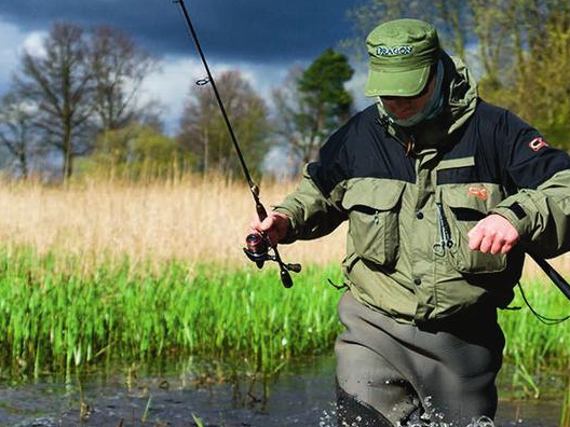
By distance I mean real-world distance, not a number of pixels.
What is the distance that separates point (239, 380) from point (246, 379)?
5cm

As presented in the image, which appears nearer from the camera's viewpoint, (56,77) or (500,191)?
(500,191)

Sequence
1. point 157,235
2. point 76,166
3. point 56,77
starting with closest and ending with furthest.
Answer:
point 157,235 < point 76,166 < point 56,77

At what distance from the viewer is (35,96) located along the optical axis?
45708mm

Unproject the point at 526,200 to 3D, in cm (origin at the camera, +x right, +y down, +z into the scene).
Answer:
(79, -4, 314)

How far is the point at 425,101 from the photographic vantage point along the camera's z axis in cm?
344

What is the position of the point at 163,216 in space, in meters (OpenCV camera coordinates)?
(-1.39, 0.03, 11.47)

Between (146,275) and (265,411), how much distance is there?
4.05 m

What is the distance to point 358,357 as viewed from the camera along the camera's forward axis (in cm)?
357

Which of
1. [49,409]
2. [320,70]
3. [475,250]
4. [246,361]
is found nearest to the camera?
[475,250]

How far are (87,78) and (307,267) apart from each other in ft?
119

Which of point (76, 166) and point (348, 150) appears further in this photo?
point (76, 166)

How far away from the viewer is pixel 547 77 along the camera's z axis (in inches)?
1108

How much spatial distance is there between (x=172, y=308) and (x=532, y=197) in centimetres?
531

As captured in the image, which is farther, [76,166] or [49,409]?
[76,166]

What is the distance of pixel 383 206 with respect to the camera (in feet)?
11.4

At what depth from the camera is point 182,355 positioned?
763 cm

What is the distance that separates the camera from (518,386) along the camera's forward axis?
22.2 feet

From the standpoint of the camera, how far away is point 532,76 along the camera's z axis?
28.7m

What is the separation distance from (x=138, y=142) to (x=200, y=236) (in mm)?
30960

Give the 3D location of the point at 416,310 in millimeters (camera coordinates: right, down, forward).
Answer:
(461, 340, 3415)

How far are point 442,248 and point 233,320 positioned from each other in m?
4.77

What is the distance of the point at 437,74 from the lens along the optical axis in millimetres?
3480
